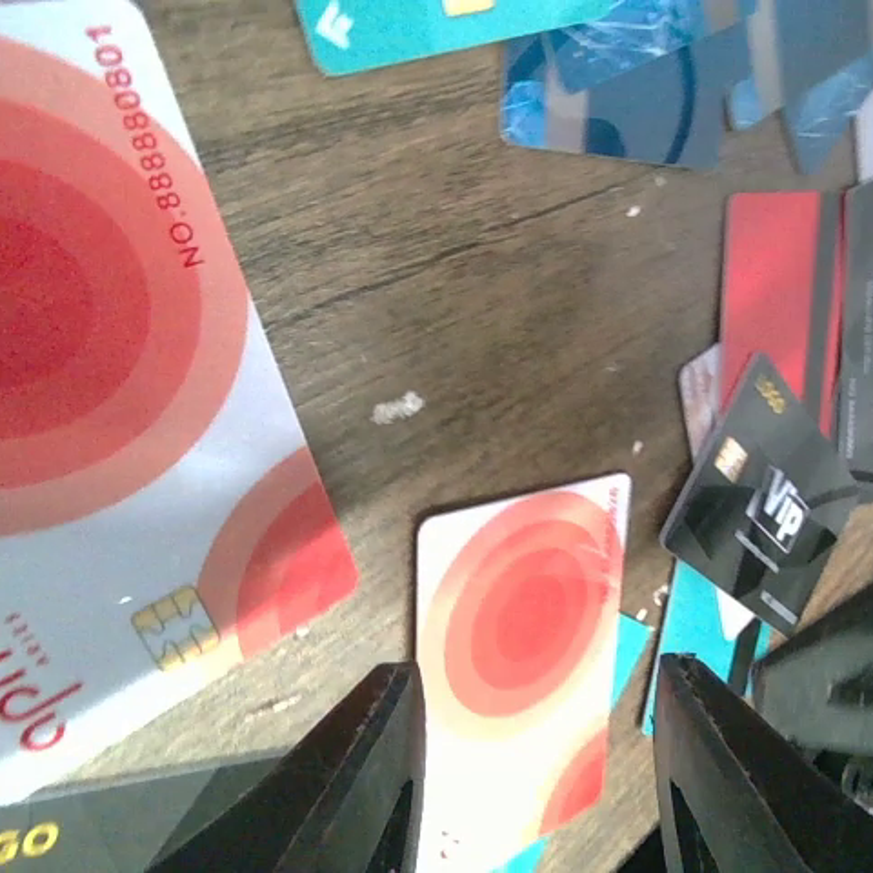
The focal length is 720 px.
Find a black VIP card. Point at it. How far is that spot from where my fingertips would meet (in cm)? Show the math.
Where the fingertips would meet: pixel (541, 702), depth ≈ 9.5 cm
Black VIP card: pixel (761, 510), depth ≈ 19.6 cm
Ahead = object depth - fingertip depth = 19.6 - 9.5 = 10.1 cm
Right of the fingertips ≈ 6.1 cm
Down from the fingertips ≈ -1.6 cm
Straight-line distance = √(ahead² + right² + down²) = √(10.1² + 6.1² + (-1.6)²) = 11.9 cm
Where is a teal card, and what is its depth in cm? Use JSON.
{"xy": [353, 35], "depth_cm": 9.5}
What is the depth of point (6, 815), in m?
0.092
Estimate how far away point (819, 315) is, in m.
0.191
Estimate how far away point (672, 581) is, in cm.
18.0
